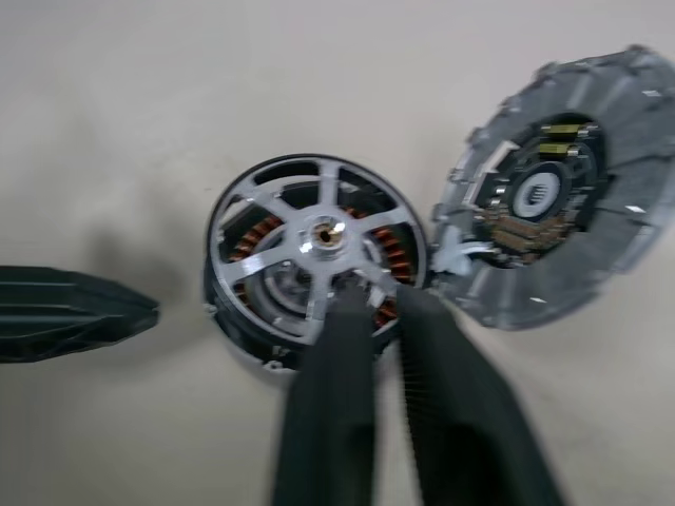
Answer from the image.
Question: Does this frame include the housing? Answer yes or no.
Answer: Yes.

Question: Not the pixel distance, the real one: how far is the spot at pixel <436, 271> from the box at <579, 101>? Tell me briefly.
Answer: I don't see the box anywhere in the frame.

